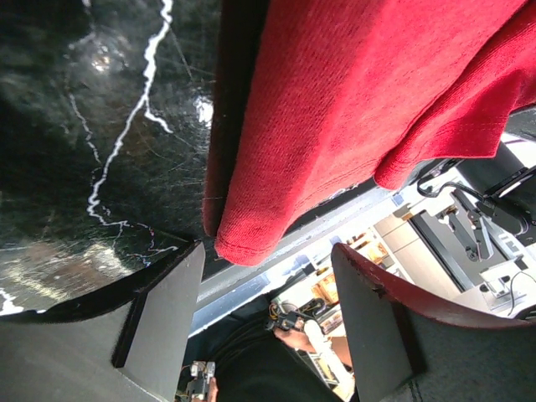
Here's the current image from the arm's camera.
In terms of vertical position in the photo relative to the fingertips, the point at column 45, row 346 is further down.
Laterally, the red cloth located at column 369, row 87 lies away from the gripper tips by 3 centimeters right.
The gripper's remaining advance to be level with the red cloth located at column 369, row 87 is 1 centimeter.
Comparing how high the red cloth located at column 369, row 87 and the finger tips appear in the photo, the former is higher.
